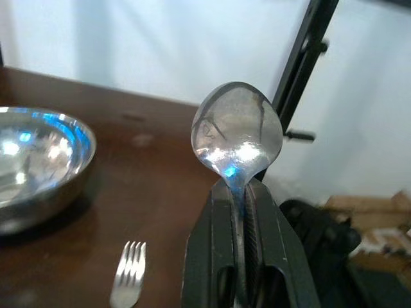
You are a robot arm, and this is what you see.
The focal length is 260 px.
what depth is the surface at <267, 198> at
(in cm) Roughly 8.7cm.
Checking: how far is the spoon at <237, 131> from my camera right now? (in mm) Roughly 114mm.
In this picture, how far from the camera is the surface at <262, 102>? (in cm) Roughly 12.5cm.
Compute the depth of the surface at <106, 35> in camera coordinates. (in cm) Roughly 77.9cm.
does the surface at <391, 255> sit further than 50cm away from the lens Yes.
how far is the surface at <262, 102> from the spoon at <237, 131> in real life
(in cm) Roughly 2.3cm.
